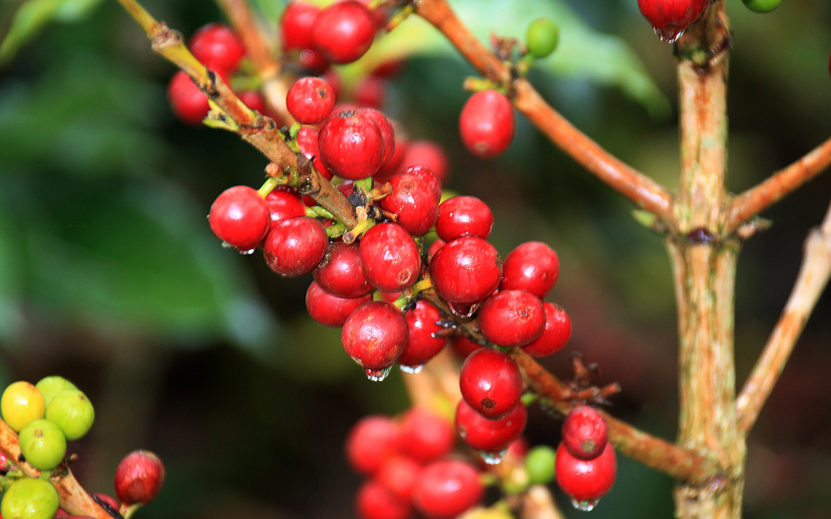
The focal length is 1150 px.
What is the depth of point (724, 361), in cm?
30.5
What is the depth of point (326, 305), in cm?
26.1
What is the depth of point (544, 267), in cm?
26.6
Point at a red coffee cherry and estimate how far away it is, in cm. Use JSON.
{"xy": [490, 383], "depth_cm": 25.5}
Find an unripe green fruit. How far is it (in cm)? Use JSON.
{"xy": [71, 413], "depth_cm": 26.0}
